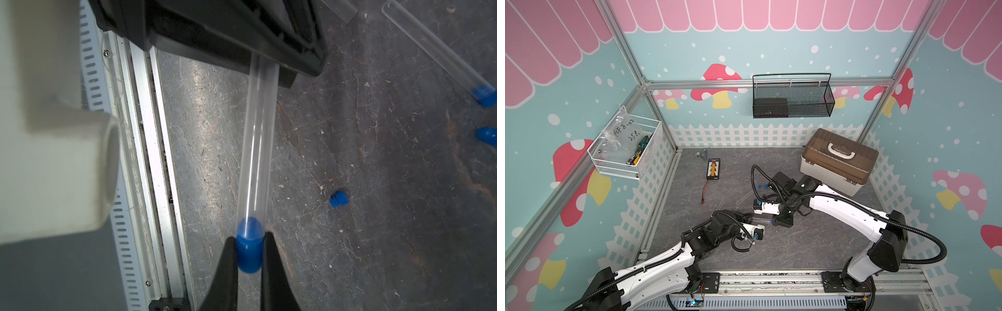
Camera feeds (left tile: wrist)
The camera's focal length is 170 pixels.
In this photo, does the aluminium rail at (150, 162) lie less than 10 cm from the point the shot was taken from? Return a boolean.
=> false
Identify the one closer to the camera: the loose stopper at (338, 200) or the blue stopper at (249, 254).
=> the blue stopper
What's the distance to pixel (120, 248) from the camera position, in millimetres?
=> 300 mm
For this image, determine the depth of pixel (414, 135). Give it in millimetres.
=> 220 mm
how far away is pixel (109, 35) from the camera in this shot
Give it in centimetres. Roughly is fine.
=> 26 cm
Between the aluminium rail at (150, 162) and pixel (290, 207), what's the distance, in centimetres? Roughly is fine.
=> 22 cm
